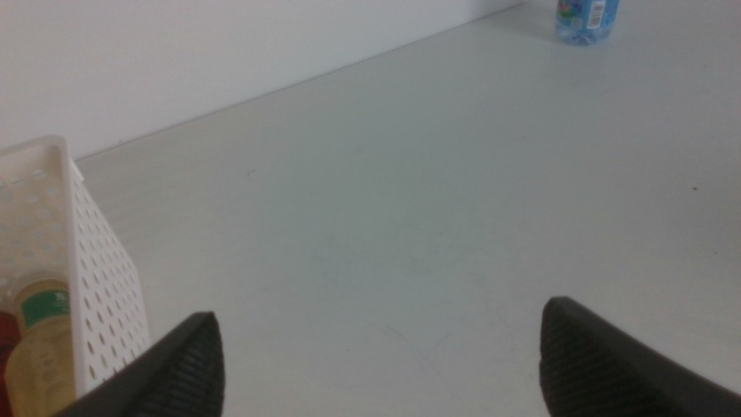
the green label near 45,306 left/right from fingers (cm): left: 24.3
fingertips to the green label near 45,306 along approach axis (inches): 9.3
